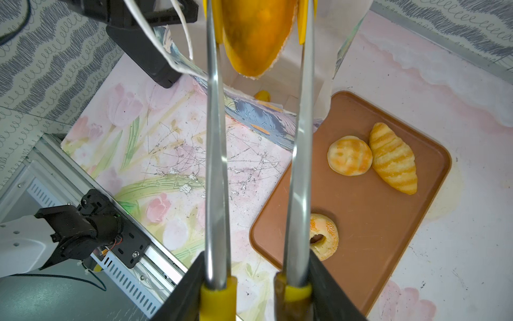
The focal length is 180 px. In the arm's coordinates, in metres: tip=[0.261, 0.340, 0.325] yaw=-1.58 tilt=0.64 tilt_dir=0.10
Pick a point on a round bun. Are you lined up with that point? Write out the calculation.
Round bun: pixel (349, 156)
Going straight down, the gripper lands at: (265, 208)
Error right in the picture ~ 0.160 m
Error up in the picture ~ 0.097 m
Picture right, in the arm's axes = (cos(yaw), sin(yaw)) = (cos(-1.58), sin(-1.58)) = (-0.009, -1.000)
Picture up, in the arm's axes = (-sin(yaw), cos(yaw)) = (1.000, -0.009)
Move = error right * picture right + error up * picture up = 0.160 * (-0.009, -1.000) + 0.097 * (1.000, -0.009) = (0.096, -0.161) m
New position = tip + move = (0.261, 0.340) + (0.096, -0.161) = (0.357, 0.179) m
Length of the move = sqrt(0.096**2 + (-0.161)**2) = 0.187 m
Lined up (within 0.02 m)? 0.187 >= 0.02, so no
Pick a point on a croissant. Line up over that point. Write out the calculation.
Croissant: pixel (394, 158)
Going straight down, the gripper lands at: (265, 208)
Error right in the picture ~ 0.241 m
Error up in the picture ~ 0.092 m
Picture right, in the arm's axes = (cos(yaw), sin(yaw)) = (cos(-1.58), sin(-1.58)) = (-0.009, -1.000)
Picture up, in the arm's axes = (-sin(yaw), cos(yaw)) = (1.000, -0.009)
Move = error right * picture right + error up * picture up = 0.241 * (-0.009, -1.000) + 0.092 * (1.000, -0.009) = (0.090, -0.242) m
New position = tip + move = (0.261, 0.340) + (0.090, -0.242) = (0.351, 0.098) m
Length of the move = sqrt(0.090**2 + (-0.242)**2) = 0.258 m
Lined up to begin with (within 0.02 m)? 0.258 >= 0.02, so no
